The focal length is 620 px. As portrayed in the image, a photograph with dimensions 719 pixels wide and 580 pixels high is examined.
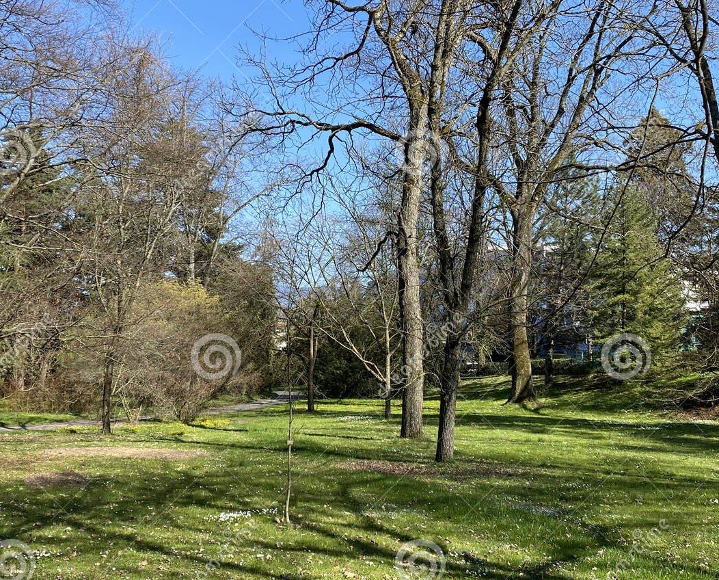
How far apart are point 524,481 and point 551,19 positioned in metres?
6.54

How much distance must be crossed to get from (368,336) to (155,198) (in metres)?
12.7

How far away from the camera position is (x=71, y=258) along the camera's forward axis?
1222 centimetres

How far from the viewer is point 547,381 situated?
31708mm

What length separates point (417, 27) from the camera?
8813 mm

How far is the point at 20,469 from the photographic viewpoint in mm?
10521

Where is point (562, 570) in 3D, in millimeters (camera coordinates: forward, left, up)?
(5693, -1776, -2458)

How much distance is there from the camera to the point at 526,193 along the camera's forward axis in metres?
9.06

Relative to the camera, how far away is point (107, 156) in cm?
1101

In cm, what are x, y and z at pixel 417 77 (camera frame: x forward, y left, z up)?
(1153, -107, 395)

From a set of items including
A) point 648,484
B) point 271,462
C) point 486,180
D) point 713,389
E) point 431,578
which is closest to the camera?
point 431,578

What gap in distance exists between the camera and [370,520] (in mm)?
7247

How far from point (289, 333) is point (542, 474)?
478cm

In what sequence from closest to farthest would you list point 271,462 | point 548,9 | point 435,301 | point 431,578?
point 431,578, point 548,9, point 271,462, point 435,301

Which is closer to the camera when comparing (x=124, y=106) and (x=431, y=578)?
(x=431, y=578)

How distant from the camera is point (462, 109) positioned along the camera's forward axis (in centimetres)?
1177

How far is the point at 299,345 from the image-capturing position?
3225 centimetres

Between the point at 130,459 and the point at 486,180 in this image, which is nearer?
the point at 486,180

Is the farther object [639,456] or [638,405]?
[638,405]

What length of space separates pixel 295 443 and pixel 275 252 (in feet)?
35.6

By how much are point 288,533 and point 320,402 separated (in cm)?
2741

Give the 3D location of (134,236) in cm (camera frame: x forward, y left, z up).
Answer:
(2226, 824, 197)

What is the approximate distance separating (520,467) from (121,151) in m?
8.90
